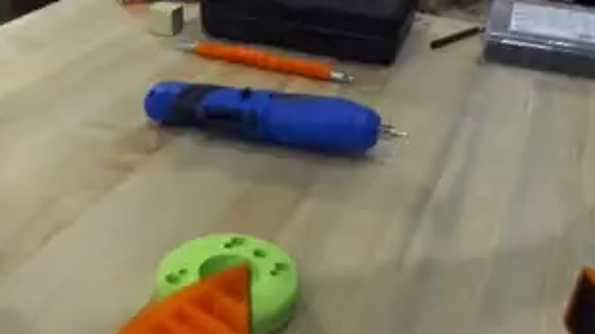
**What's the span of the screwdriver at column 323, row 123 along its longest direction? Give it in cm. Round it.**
23 cm

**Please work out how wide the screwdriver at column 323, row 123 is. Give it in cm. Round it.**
4 cm

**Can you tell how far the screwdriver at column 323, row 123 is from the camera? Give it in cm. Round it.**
58 cm

